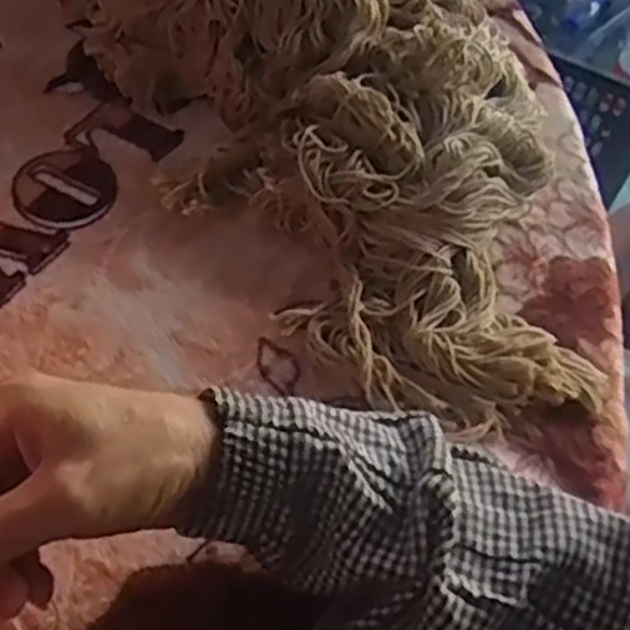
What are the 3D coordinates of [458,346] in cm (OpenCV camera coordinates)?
(7.1, 1.6, 42.4)

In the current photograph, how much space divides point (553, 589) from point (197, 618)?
0.141 meters

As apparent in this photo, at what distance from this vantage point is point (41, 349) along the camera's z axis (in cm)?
41.4

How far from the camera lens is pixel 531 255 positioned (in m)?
0.493

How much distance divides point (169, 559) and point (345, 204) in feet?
0.679

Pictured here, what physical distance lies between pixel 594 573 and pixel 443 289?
168mm

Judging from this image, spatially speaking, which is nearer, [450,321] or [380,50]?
[450,321]

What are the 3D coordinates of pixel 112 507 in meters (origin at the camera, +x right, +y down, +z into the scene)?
(-0.068, 0.064, 0.278)

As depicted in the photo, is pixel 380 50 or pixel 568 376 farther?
pixel 380 50

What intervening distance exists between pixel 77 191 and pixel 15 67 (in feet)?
0.382

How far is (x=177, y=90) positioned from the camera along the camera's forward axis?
1.711ft

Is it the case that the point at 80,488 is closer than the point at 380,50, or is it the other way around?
the point at 80,488

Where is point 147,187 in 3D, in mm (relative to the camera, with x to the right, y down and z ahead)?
(-96, -73, 478)

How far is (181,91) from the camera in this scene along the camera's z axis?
52.3 centimetres

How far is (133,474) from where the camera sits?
28.2 cm

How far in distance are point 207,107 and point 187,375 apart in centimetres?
19.1

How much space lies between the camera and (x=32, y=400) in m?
0.287

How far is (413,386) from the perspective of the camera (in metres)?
0.415

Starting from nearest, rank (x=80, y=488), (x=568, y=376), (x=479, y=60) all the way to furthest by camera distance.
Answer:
(x=80, y=488) → (x=568, y=376) → (x=479, y=60)

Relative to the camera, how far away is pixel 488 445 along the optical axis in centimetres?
41.4

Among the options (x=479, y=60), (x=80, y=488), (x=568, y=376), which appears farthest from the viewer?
(x=479, y=60)

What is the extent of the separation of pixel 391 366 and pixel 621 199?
1423 mm

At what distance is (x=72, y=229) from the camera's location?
0.461 m
